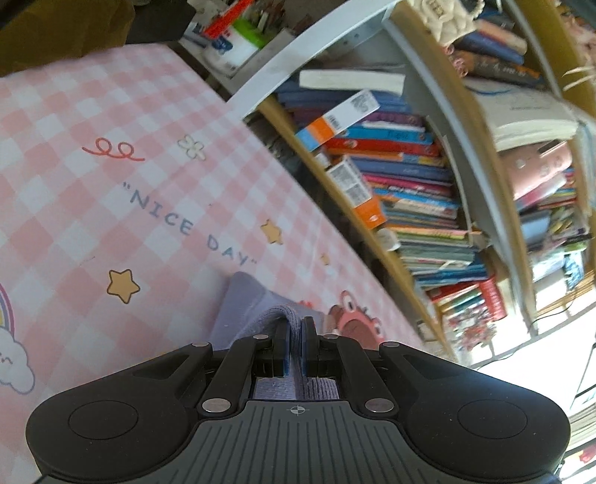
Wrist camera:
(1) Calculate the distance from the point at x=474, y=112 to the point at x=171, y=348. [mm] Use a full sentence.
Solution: The real-world distance between the point at x=474, y=112 and the point at x=171, y=348 is approximately 506 mm.
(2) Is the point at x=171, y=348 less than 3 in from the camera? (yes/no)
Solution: no
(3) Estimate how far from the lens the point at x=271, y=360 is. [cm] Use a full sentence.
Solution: The range from the camera to the point at x=271, y=360 is 9.4 cm.
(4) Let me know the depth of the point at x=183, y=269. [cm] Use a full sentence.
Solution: The estimated depth of the point at x=183, y=269 from the camera is 21.5 cm.
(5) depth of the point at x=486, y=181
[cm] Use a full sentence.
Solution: The range from the camera to the point at x=486, y=181 is 49.5 cm.
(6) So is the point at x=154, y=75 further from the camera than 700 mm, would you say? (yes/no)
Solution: no
